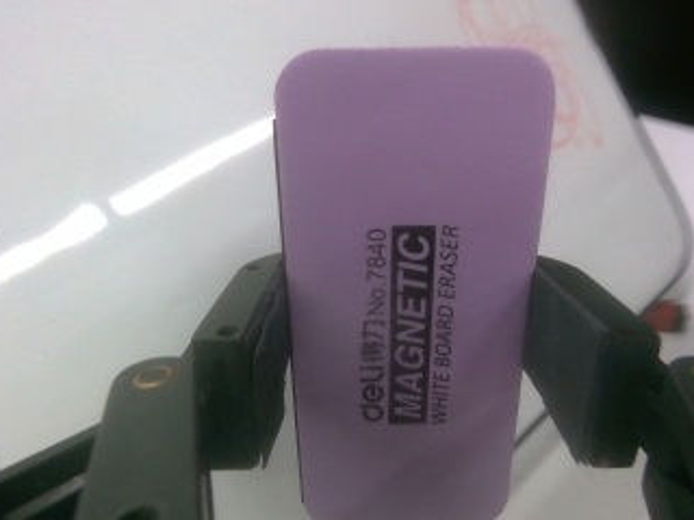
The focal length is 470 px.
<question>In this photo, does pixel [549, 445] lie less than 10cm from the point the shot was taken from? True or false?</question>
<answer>False</answer>
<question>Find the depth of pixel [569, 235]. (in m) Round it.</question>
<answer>About 0.23m</answer>
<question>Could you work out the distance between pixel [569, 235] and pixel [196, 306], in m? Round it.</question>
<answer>About 0.18m</answer>
